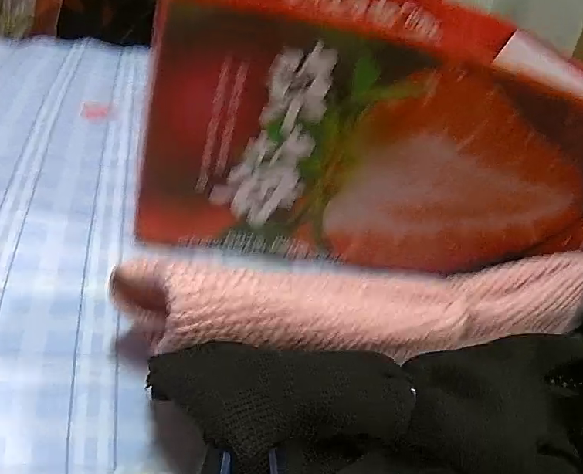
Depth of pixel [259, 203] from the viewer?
276 millimetres
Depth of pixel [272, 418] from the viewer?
144 millimetres
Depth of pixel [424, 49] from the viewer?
242 millimetres
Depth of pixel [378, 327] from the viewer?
206 millimetres
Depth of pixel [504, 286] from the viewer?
257 millimetres
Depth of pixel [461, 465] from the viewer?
160 millimetres
